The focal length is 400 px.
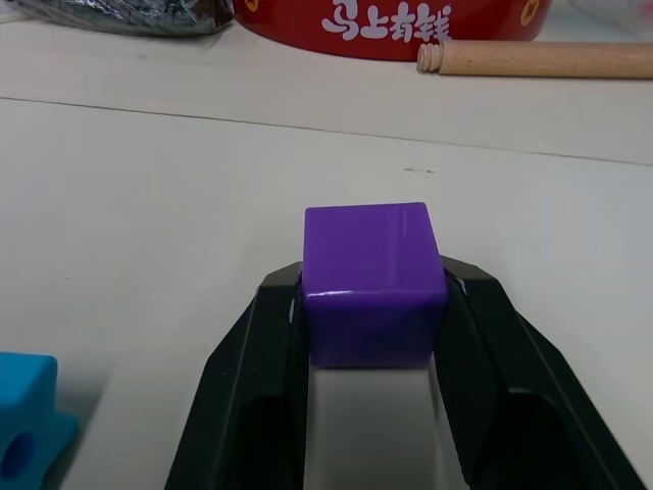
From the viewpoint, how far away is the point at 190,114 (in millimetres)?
179

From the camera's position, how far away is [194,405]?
58 millimetres

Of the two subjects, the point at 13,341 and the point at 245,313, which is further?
the point at 13,341

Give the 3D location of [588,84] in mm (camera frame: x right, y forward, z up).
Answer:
(141, 211, 85)

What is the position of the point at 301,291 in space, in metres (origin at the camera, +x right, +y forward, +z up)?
(-0.005, 0.077, -0.009)

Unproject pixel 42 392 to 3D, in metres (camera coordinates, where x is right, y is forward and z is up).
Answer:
(-0.050, 0.069, -0.026)

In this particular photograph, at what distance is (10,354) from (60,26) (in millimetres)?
290

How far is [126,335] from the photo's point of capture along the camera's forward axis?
3.76 inches

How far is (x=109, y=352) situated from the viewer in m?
0.092

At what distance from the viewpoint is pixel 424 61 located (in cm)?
21.8

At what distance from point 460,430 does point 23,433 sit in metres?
0.076

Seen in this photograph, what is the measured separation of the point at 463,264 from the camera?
0.082 metres

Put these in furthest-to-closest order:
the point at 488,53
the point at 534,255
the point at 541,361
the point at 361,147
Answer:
the point at 488,53 → the point at 361,147 → the point at 534,255 → the point at 541,361

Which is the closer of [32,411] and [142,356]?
[32,411]

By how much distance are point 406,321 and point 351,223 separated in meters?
0.024

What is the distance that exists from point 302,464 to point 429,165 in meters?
0.114

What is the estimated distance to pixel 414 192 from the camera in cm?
13.8

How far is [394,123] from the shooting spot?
17.7cm

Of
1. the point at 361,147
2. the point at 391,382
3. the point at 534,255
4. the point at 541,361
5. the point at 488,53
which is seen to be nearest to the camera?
the point at 541,361

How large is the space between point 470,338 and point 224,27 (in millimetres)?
277

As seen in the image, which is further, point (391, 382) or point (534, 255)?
point (534, 255)

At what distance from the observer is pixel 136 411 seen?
0.083 metres

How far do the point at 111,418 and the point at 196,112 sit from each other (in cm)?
13.8
